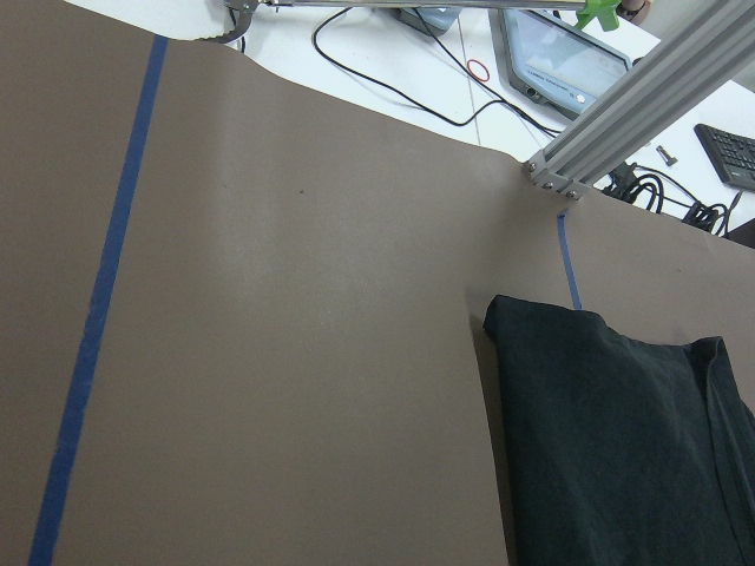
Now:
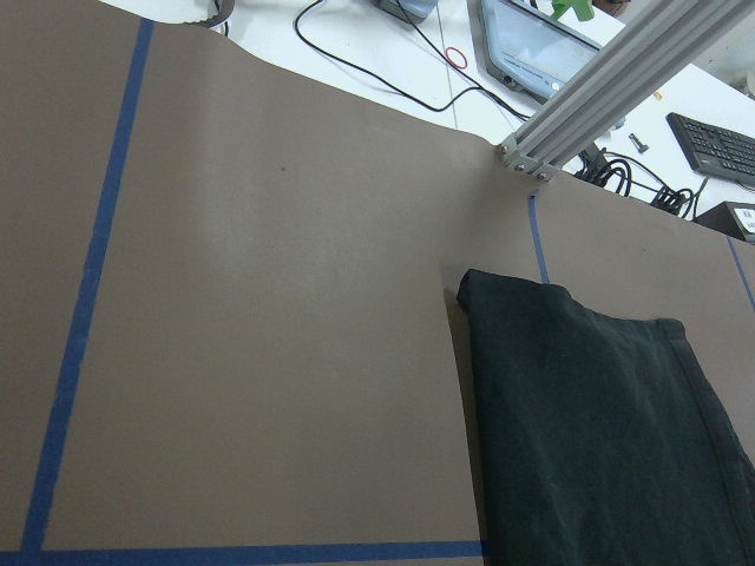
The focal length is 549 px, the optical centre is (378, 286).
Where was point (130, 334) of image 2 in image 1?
[138, 373]
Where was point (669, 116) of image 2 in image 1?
[697, 126]
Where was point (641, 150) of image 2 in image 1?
[669, 163]
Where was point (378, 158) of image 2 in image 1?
[400, 178]
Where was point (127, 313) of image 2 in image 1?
[136, 350]
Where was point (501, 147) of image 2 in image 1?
[529, 165]
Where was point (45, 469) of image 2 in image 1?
[45, 526]
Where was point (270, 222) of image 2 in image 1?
[288, 248]
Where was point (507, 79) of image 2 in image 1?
[531, 92]
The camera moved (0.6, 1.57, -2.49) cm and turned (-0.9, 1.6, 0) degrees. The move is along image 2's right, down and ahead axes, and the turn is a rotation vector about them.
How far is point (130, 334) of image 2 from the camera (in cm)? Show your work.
In image 1: (138, 373)
Lens distortion: small
With the camera's turn undone = (138, 373) rotated by (0.9, -1.6, 0) degrees = (120, 365)
Parallax in y = 365 - 334 = 31 px
Pixels from centre = 365 - 286 = 79 px
Depth = (focal length * move down - pixels from centre * move ahead) / parallax = (549 * 1.57 - 79 * (-2.49)) / 31 = (861.93 - (-196.71)) / 31 = 1058.64 / 31 = 34.1 cm
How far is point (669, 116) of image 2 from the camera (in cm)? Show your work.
In image 1: (697, 126)
Lens distortion: small
With the camera's turn undone = (697, 126) rotated by (0.9, -1.6, 0) degrees = (678, 119)
Parallax in x = 678 - 669 = 9 px, too small to triangulate
Depth by eye ≈ 115.2 cm
